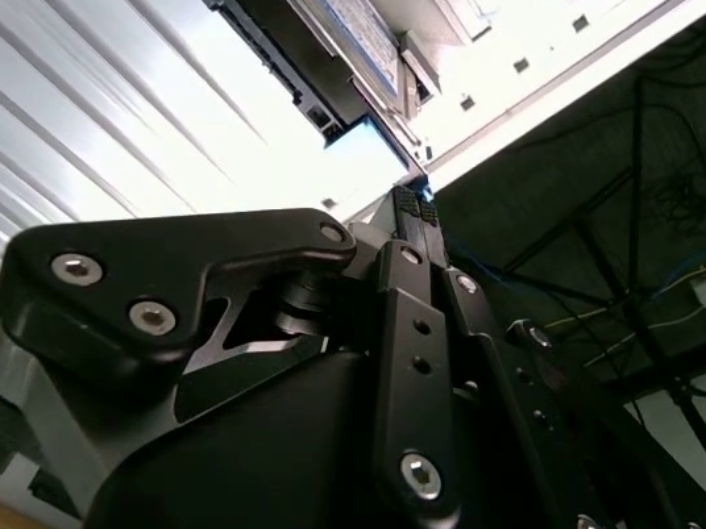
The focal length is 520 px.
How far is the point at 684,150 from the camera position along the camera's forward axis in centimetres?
118.4

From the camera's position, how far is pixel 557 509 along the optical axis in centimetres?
6.7

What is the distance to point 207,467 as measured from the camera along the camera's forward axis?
6.2cm

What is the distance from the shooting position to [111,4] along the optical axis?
0.313 metres

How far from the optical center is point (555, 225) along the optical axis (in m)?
1.306

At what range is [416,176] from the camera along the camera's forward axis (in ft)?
0.644

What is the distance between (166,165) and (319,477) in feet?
1.129

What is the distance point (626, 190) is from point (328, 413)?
136.1 cm

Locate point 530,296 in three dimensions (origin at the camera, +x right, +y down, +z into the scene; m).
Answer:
(0.495, 0.090, 1.434)

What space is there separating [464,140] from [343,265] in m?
0.264

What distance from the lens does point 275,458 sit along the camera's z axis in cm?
6.7

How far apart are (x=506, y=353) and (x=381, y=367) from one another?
31 mm

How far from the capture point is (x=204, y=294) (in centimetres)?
8.3

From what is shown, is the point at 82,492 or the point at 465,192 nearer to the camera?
the point at 82,492

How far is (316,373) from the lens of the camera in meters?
0.084

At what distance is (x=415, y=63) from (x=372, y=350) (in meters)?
0.226

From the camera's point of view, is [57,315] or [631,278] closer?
[57,315]

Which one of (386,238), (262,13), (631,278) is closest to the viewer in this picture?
(386,238)

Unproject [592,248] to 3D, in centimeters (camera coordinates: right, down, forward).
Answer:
(56.0, -3.8, 119.3)

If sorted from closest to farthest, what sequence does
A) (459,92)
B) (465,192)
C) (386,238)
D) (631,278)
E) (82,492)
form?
(82,492)
(386,238)
(459,92)
(631,278)
(465,192)

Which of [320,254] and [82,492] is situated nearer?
[82,492]

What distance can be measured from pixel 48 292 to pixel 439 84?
26.7 cm

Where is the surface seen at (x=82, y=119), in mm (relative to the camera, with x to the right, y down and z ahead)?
(-183, -98, 356)
